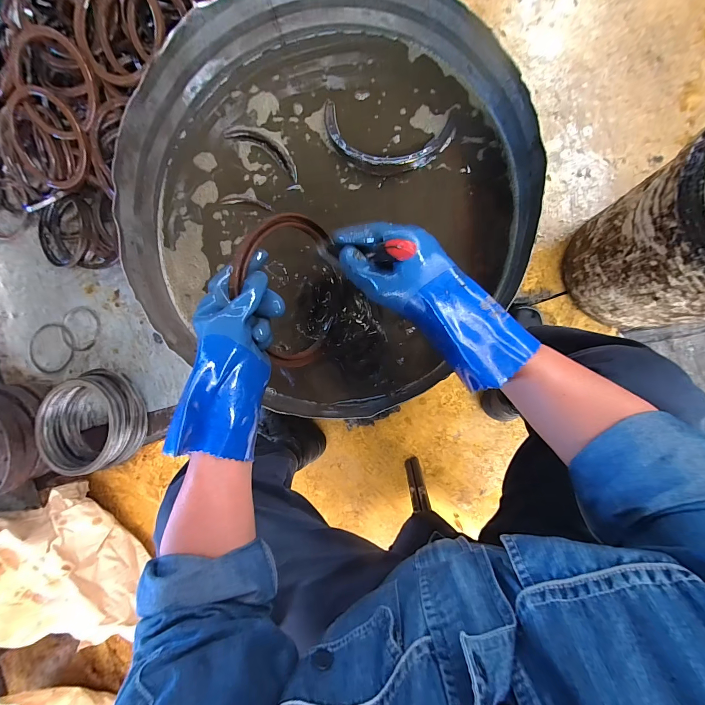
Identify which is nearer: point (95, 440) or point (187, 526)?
point (187, 526)

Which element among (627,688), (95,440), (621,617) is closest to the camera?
(627,688)

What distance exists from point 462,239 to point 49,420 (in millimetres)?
964

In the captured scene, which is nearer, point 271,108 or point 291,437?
point 271,108

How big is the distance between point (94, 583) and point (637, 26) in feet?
5.653

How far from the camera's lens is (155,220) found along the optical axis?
51.5 centimetres

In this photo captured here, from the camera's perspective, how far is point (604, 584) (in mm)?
191

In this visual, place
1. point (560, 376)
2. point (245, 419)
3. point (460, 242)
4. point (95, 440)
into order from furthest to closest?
point (95, 440) > point (460, 242) > point (245, 419) > point (560, 376)

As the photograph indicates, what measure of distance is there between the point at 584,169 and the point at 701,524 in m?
0.778

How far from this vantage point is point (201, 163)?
0.519m

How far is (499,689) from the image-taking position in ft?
0.574

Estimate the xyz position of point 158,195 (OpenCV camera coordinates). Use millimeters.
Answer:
(-307, -249, 516)

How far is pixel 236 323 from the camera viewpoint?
1.062 ft

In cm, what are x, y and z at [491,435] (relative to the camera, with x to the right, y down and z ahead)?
(31.7, 18.8, 74.2)

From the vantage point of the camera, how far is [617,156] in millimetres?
710

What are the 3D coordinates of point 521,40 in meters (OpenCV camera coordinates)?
(0.396, -0.728, 0.762)

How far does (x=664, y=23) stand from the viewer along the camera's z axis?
0.708 metres

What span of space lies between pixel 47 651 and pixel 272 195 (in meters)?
1.369

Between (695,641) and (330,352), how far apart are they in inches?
16.15

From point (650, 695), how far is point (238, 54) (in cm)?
77.4

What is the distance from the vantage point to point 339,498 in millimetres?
803

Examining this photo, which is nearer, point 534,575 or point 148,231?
point 534,575

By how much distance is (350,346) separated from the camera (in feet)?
1.590
